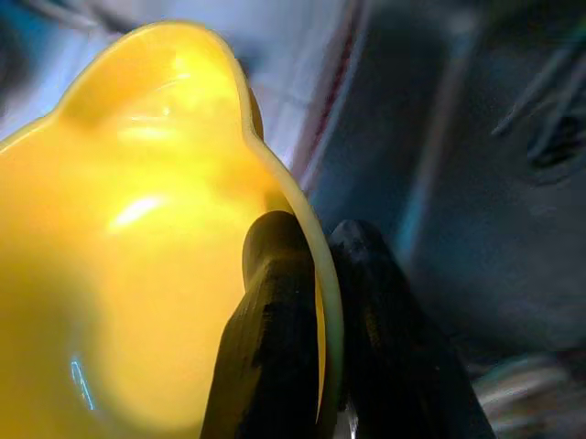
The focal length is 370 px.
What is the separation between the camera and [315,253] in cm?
7.2

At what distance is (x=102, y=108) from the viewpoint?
4.89 inches

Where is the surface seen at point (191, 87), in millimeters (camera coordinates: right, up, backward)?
(-34, 42, -118)

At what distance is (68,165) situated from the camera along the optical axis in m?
0.131

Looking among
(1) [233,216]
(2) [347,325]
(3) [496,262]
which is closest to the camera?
(2) [347,325]

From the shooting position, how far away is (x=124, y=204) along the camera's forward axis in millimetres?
144

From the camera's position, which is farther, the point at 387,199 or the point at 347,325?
the point at 387,199

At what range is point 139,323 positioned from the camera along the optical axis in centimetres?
13.6

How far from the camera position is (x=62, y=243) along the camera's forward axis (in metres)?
0.139

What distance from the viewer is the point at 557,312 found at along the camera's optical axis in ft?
0.875

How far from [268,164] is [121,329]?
100 millimetres

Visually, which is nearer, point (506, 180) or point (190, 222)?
point (190, 222)

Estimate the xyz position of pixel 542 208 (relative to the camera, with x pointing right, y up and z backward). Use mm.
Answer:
(210, 7, -313)

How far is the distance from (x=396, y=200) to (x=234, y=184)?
1.107ft

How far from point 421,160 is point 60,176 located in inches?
15.44

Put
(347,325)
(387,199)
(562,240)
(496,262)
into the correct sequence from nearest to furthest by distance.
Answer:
(347,325) → (562,240) → (496,262) → (387,199)

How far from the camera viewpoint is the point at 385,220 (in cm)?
42.7

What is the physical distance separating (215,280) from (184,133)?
5.2 centimetres

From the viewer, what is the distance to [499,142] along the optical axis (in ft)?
1.234

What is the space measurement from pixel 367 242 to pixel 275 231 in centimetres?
2.1

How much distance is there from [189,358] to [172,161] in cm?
7.0

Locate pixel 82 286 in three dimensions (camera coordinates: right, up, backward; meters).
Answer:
(-0.082, -0.026, -0.140)

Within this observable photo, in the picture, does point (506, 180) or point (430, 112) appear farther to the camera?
point (430, 112)
